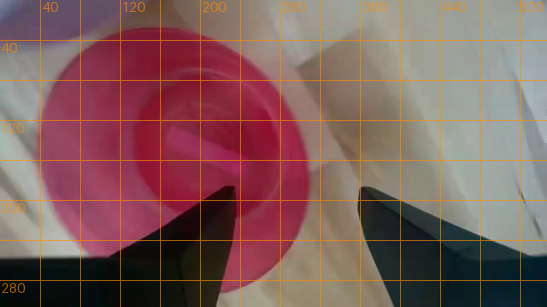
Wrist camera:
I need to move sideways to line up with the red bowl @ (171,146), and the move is 2.9 inches to the left.
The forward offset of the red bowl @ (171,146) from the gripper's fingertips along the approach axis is 2.5 inches.
